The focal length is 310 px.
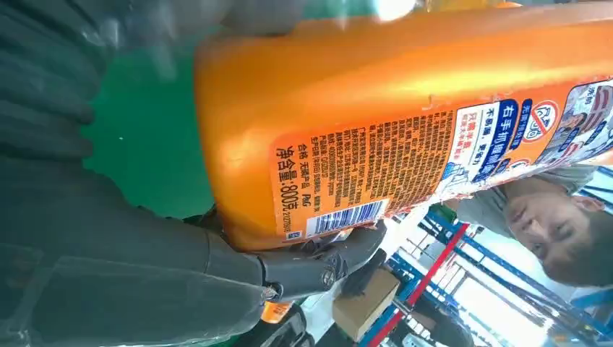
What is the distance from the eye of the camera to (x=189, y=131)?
10.62 inches

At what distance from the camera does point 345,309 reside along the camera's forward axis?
1.014 m

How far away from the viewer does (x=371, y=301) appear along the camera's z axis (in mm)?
1009

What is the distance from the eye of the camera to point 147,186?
27.2 centimetres

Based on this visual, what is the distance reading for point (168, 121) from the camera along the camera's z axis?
0.248m

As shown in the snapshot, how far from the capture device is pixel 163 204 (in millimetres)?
298

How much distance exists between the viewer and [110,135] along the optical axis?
220mm

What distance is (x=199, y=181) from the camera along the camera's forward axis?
12.40 inches

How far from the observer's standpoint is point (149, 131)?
0.796ft
